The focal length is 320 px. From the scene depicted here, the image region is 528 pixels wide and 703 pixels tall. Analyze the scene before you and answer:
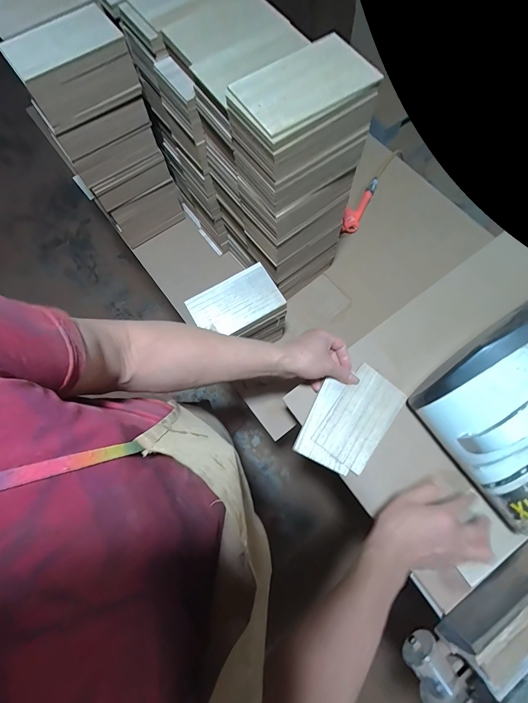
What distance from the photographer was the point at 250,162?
1.418 feet

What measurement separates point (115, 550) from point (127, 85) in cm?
67.8

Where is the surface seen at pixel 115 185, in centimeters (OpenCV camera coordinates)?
(-30.9, -34.5, 65.7)

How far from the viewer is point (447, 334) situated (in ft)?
1.90

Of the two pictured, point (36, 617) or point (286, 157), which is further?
point (286, 157)

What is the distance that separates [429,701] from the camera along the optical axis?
0.47 meters

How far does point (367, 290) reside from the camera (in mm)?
753

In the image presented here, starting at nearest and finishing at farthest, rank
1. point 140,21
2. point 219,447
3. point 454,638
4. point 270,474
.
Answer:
point 219,447
point 454,638
point 140,21
point 270,474

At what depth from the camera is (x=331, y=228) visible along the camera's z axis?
1.975 ft

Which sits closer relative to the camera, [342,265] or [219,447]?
[219,447]

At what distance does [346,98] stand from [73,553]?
0.49 m

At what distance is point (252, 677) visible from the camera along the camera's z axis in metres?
0.26

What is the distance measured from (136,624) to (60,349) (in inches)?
7.64

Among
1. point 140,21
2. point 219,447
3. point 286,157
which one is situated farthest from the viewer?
point 140,21

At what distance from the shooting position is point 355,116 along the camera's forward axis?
15.92 inches

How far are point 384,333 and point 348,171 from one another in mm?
279

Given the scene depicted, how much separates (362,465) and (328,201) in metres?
0.44

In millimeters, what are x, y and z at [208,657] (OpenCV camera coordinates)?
(-37, 205, 212)

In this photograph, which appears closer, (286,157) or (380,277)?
(286,157)

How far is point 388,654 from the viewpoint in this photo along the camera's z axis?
1208 mm

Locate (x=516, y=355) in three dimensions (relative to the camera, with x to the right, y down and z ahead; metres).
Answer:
(0.329, 0.005, 0.414)

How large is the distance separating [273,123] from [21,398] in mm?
371

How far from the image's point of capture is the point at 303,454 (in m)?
0.51
